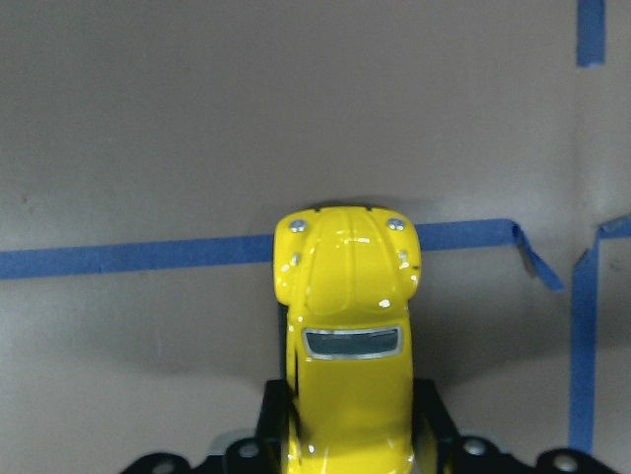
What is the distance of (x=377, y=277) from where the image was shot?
0.14m

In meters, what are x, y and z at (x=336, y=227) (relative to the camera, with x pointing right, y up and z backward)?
(0.006, 0.003, -0.149)

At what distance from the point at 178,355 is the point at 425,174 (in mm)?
116

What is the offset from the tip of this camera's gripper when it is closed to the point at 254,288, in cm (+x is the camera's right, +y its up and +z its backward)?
(-3.6, 3.9, -1.1)

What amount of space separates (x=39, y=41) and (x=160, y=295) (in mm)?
97

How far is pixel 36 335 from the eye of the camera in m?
0.17

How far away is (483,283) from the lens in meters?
0.17

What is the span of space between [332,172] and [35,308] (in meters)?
0.12

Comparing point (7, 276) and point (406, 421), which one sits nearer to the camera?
point (406, 421)

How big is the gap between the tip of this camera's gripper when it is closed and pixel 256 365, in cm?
4.0

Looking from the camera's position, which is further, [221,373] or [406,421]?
[221,373]

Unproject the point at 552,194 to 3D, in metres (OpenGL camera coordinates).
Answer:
(0.087, 0.016, -0.171)

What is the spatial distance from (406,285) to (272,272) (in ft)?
0.17

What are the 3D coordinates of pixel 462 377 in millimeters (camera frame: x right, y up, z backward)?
(57, -56, -180)

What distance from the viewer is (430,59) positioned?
0.531 ft

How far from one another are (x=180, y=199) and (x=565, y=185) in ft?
0.47

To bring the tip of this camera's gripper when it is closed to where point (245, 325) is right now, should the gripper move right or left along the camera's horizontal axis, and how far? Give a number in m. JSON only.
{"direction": "left", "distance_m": 0.040}

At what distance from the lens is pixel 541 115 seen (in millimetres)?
166

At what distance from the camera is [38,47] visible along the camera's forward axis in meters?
0.16

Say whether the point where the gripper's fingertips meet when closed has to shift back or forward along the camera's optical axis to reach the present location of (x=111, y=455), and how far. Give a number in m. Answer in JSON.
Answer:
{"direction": "forward", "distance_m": 0.019}

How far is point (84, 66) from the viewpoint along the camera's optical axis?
0.16m

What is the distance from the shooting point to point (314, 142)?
6.48 inches

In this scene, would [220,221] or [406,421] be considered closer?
[406,421]

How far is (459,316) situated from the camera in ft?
0.58

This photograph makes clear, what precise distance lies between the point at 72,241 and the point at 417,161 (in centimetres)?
13.0
